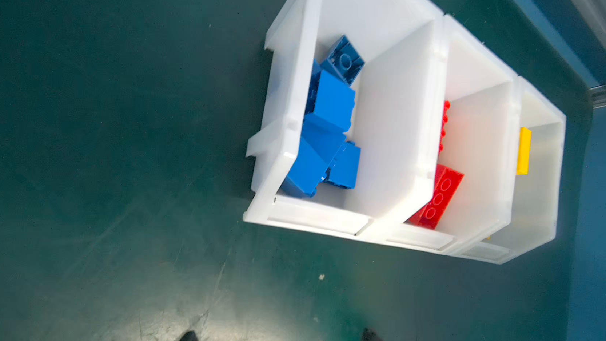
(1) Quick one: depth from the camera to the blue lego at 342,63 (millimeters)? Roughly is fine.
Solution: 229 mm
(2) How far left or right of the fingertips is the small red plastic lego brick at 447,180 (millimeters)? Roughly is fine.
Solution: 180 mm right
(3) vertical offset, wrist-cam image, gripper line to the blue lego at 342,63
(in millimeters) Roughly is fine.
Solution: 84 mm up
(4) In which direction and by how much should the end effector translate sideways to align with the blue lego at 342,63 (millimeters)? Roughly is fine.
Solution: 62 mm right
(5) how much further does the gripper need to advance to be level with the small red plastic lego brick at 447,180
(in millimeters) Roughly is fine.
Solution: 172 mm
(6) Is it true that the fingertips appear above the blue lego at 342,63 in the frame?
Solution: no
